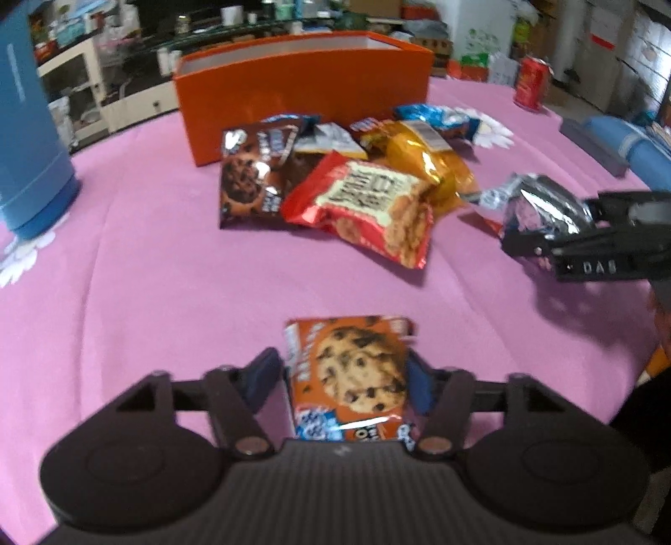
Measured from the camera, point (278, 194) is 215 mm away.
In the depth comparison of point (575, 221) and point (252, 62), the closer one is point (575, 221).
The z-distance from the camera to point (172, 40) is 994 mm.
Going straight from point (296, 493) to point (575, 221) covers 237 mm.
